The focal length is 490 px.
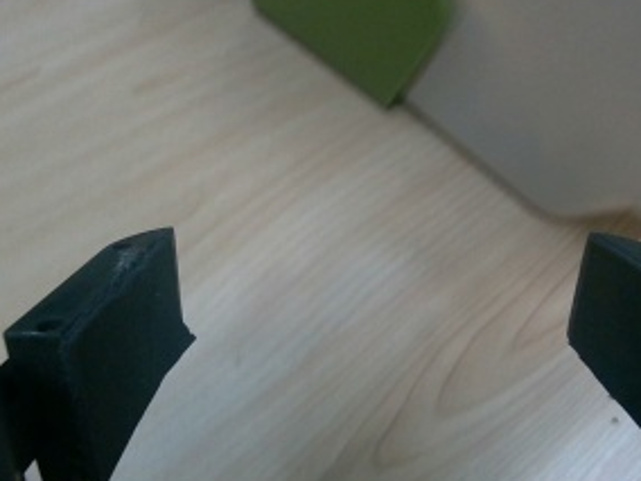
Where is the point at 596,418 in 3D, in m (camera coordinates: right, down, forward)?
(0.097, 0.062, 0.168)

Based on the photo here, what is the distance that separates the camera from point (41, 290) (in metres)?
0.207

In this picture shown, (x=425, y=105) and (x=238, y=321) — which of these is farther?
(x=425, y=105)

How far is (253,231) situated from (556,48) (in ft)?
0.443

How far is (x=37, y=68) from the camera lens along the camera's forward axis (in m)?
0.285

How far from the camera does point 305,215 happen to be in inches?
8.66

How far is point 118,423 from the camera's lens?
0.076m

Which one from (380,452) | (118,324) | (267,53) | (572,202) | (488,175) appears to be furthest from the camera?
(267,53)

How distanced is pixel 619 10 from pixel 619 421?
0.436ft

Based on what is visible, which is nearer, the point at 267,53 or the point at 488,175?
the point at 488,175

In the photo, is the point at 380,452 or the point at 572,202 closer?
the point at 380,452

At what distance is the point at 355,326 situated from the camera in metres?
0.191

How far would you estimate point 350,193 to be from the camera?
0.738 feet

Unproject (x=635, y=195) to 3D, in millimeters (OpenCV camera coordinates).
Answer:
(107, -15, 163)

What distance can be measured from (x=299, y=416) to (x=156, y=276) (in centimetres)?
10.4

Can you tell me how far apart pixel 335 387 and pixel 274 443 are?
2.9 cm

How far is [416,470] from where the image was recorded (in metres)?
0.163

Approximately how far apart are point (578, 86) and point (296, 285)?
12.5cm

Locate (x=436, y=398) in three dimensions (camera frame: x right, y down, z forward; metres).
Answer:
(0.042, 0.057, 0.175)

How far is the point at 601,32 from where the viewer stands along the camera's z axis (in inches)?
5.49

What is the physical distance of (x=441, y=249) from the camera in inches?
8.13

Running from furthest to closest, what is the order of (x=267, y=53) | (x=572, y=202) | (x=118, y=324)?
(x=267, y=53) > (x=572, y=202) > (x=118, y=324)

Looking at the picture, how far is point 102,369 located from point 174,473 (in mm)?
114
